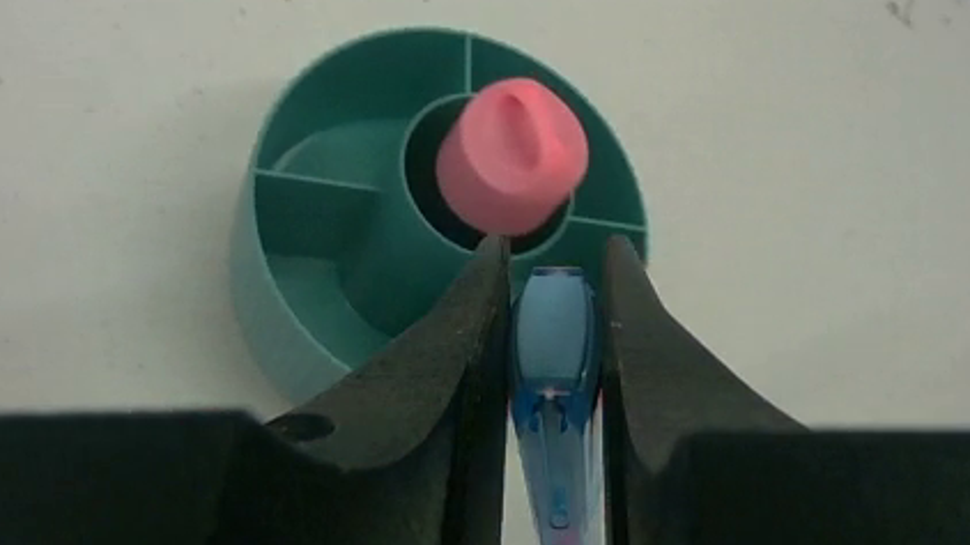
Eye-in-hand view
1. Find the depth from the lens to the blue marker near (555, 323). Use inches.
The camera is 4.9 inches from the blue marker near (555, 323).
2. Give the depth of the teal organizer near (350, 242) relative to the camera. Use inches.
Roughly 12.8 inches.
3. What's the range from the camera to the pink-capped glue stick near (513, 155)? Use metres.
The depth is 0.267 metres.
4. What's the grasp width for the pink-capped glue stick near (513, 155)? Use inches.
Looks like 1.9 inches.
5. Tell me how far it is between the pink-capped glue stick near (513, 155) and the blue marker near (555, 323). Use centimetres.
They're about 14.6 centimetres apart.
